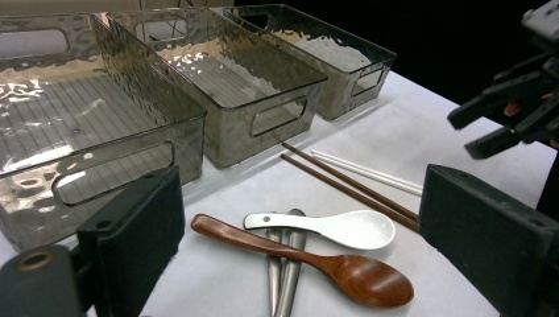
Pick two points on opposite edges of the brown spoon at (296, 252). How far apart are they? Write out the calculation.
Actual size: about 17.7 cm
Edges: (200, 214), (410, 298)
Size in the image = sqrt((410 - 200)^2 + (298 - 214)^2) = 226 px
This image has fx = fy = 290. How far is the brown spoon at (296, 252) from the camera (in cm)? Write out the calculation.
Distance = focal length * actual size / size in the image = 290 * 17.7 / 226 = 22.7 cm
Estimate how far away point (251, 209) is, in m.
0.273
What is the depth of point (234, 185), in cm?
29.0
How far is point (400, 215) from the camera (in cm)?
29.4
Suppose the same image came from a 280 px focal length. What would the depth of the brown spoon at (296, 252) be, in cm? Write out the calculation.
Distance = focal length * actual size / size in the image = 280 * 17.7 / 226 = 21.9 cm
